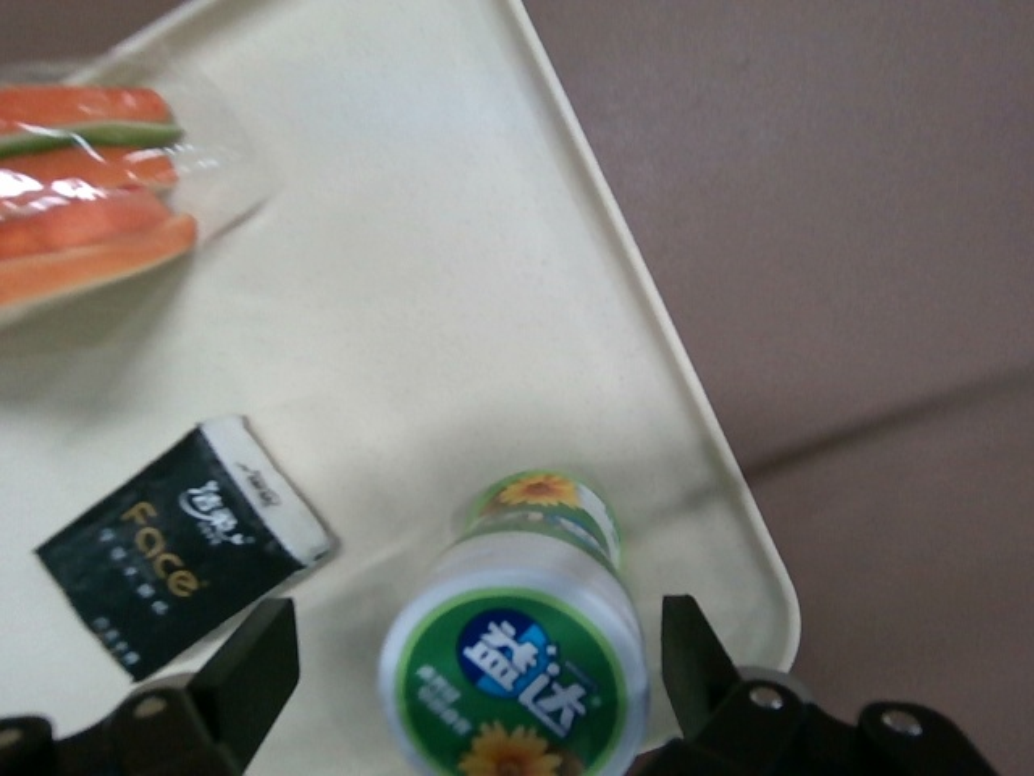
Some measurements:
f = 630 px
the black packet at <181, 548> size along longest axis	2.9 inches
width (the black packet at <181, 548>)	2.0 inches
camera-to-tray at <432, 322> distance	7.8 inches
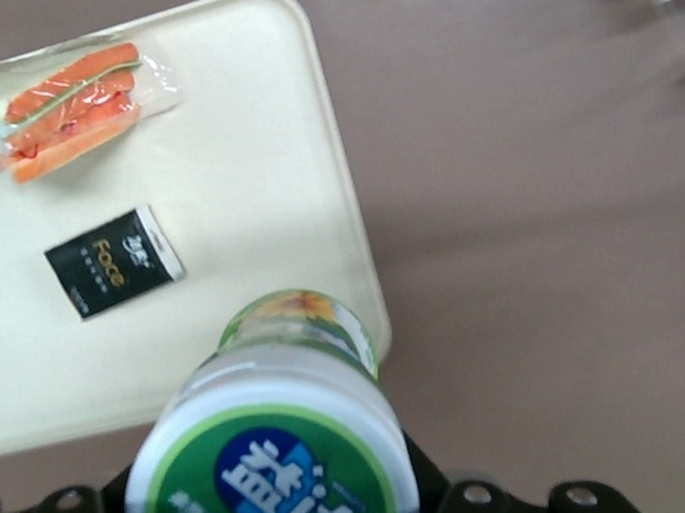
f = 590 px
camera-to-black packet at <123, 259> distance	14.8 inches
